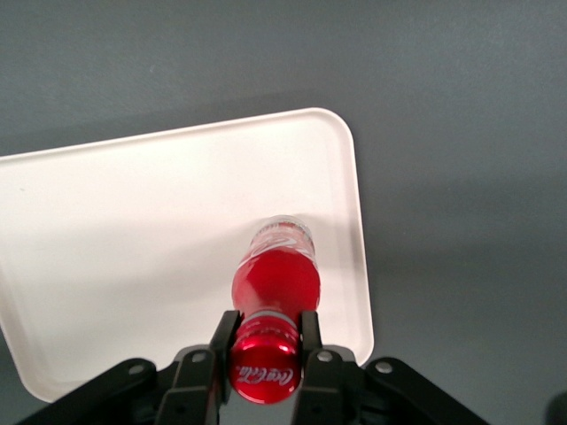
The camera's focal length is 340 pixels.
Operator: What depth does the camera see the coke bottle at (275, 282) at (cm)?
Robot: 16.7 centimeters
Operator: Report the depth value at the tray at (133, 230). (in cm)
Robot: 33.2 centimeters
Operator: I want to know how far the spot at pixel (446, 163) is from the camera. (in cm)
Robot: 31.8 centimeters
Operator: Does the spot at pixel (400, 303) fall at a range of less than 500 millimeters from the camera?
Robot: yes
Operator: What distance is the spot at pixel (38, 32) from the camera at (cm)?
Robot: 29.3 centimeters
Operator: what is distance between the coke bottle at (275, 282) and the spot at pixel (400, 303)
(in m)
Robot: 0.229 meters
